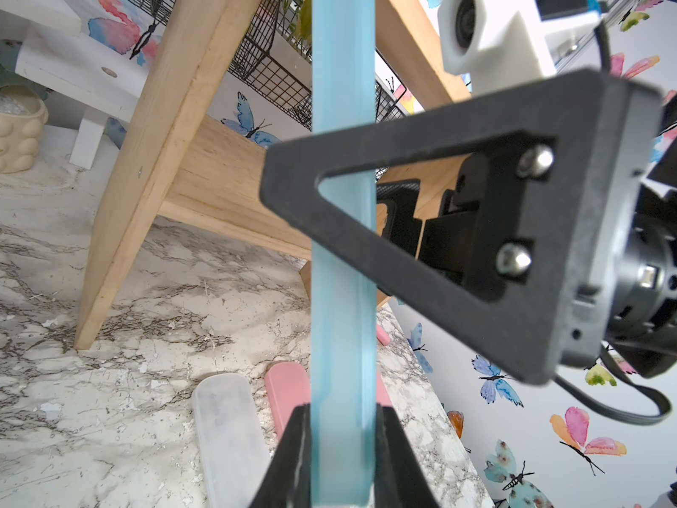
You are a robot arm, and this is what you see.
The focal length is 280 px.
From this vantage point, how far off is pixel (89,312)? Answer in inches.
Looking through the camera, pixel (89,312) is about 10.9 inches away.

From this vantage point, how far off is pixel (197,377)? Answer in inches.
Looking through the camera, pixel (197,377) is about 14.7 inches away.

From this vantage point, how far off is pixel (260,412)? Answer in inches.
Looking through the camera, pixel (260,412) is about 15.9 inches away.

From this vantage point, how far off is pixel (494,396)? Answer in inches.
Looking through the camera, pixel (494,396) is about 28.6 inches away.

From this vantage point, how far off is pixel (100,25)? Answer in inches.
Looking through the camera, pixel (100,25) is about 16.3 inches away.

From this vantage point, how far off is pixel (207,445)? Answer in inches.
Looking through the camera, pixel (207,445) is about 13.0 inches away.

